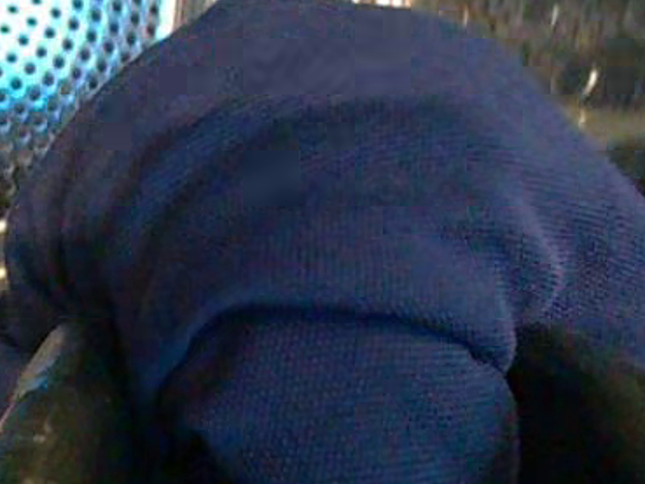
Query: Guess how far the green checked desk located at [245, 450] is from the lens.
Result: No green checked desk in view, so I can't say.
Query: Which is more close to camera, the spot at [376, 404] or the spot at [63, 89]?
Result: The spot at [376, 404] is the nearer one.
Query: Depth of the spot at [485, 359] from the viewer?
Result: It's roughly 76 mm from the lens.
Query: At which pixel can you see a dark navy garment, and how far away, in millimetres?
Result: [383, 273], 72 mm
